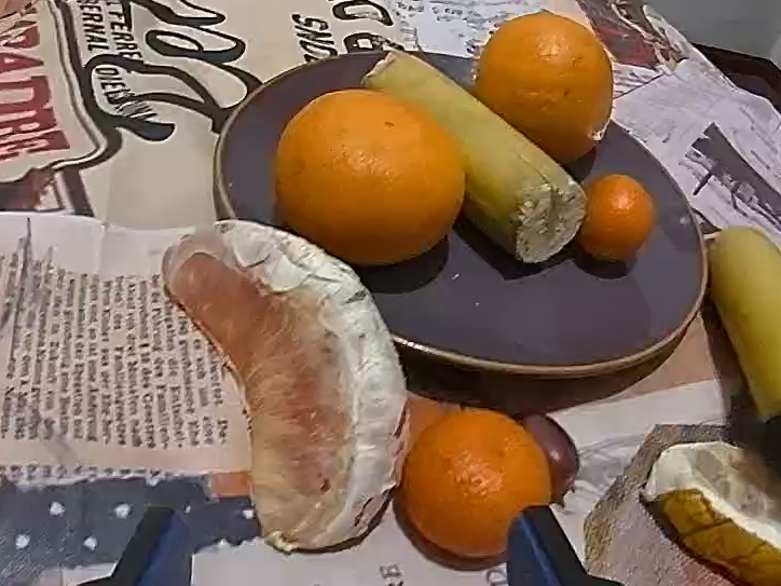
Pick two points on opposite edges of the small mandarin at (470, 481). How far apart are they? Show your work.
Physical span: about 3.7 cm
Edges: (422, 536), (521, 426)
Span in pixels = sqrt((521 - 422)^2 + (536 - 426)^2) = 148 px
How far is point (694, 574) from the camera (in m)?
0.162
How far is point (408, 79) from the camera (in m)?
0.256
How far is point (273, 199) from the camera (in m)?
0.226
